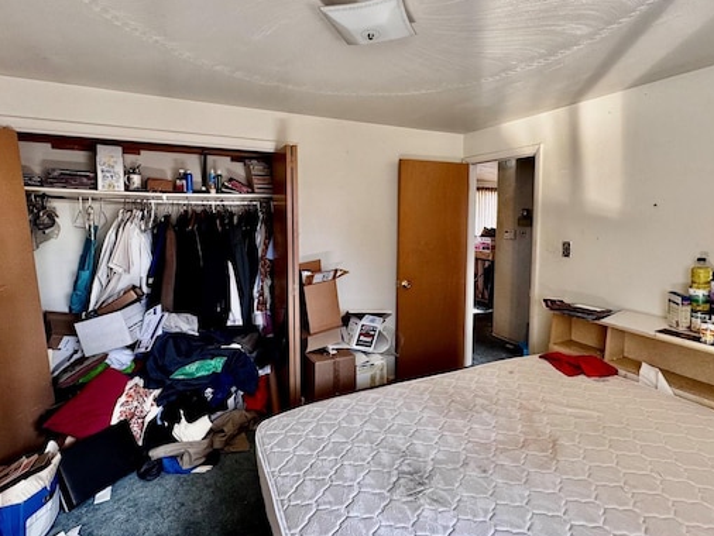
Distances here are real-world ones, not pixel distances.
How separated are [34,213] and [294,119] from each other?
1839mm

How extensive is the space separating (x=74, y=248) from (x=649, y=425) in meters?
3.48

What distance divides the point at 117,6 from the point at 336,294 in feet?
6.78

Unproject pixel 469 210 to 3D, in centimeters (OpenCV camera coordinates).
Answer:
(105, -55, 333)

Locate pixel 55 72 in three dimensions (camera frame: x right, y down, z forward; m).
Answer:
(-1.63, -1.06, 1.89)

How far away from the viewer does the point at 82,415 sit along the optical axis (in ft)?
6.83

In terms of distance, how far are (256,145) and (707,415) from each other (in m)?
2.92

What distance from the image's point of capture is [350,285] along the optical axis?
10.2 ft

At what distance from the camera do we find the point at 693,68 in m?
1.73

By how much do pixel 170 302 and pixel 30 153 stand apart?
135 cm

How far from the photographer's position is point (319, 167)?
286 centimetres

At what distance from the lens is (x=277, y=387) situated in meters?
2.76

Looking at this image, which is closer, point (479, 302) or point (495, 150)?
point (495, 150)

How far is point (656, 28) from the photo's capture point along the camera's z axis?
138 cm

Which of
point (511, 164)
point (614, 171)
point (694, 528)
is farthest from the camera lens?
point (511, 164)

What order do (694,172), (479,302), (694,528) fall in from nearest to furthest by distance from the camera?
(694,528), (694,172), (479,302)

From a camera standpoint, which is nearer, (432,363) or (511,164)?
(432,363)

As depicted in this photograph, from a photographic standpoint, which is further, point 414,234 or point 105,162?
point 414,234

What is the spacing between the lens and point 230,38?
150 cm

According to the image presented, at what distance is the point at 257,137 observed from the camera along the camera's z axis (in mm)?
2597

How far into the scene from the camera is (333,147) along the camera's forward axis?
2877mm

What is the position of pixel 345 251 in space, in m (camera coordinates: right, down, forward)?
(-0.10, -0.15, 3.07)

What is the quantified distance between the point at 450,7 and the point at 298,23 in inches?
23.2
